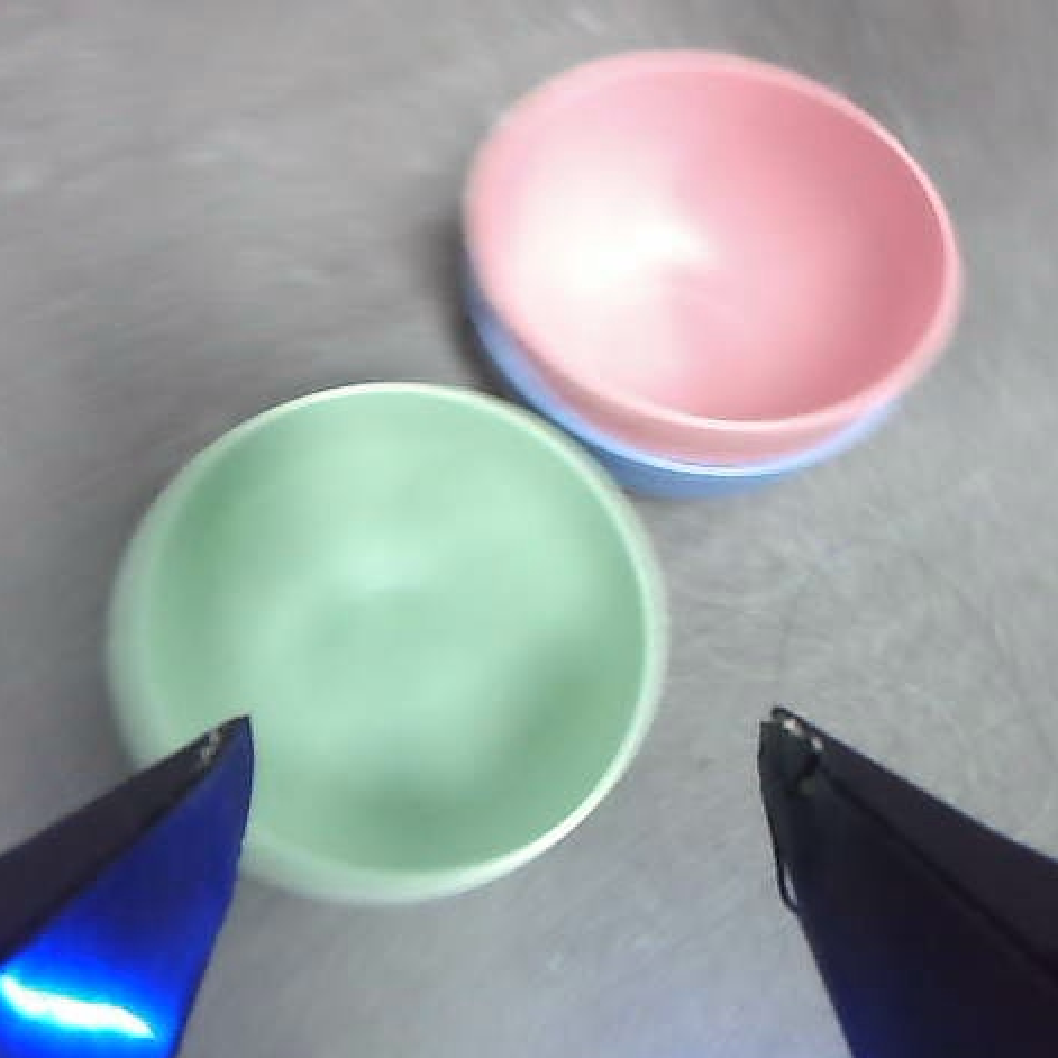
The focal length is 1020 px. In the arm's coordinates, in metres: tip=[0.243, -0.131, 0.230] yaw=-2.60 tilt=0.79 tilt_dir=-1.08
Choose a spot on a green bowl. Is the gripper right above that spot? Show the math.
Green bowl: at (394, 573)
Going straight down, the gripper lands at: (476, 931)
Gap right in the picture: about -0.031 m
Gap up in the picture: about 0.118 m
Picture right, in the arm's axes = (cos(yaw), sin(yaw)) = (cos(-2.60), sin(-2.60)) = (-0.857, -0.516)
Picture up, in the arm's axes = (-sin(yaw), cos(yaw)) = (0.516, -0.857)
Move = gap right * picture right + gap up * picture up = -0.031 * (-0.857, -0.516) + 0.118 * (0.516, -0.857) = (0.087, -0.085) m
Target = tip + move = (0.243, -0.131) + (0.087, -0.085) = (0.330, -0.216) m
Distance to move = sqrt(0.087^2 + (-0.085)^2) = 0.122 m
Lined up (within 0.02 m)? 0.122 >= 0.02, so no
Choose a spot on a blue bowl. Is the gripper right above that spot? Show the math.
Blue bowl: at (659, 477)
Going straight down, the gripper lands at: (476, 931)
Gap right in the picture: about 0.057 m
Gap up in the picture: about 0.135 m
Picture right, in the arm's axes = (cos(yaw), sin(yaw)) = (cos(-2.60), sin(-2.60)) = (-0.857, -0.516)
Picture up, in the arm's axes = (-sin(yaw), cos(yaw)) = (0.516, -0.857)
Move = gap right * picture right + gap up * picture up = 0.057 * (-0.857, -0.516) + 0.135 * (0.516, -0.857) = (0.021, -0.145) m
Target = tip + move = (0.243, -0.131) + (0.021, -0.145) = (0.264, -0.276) m
Distance to move = sqrt(0.021^2 + (-0.145)^2) = 0.147 m
Lined up (within 0.02 m)? 0.147 >= 0.02, so no
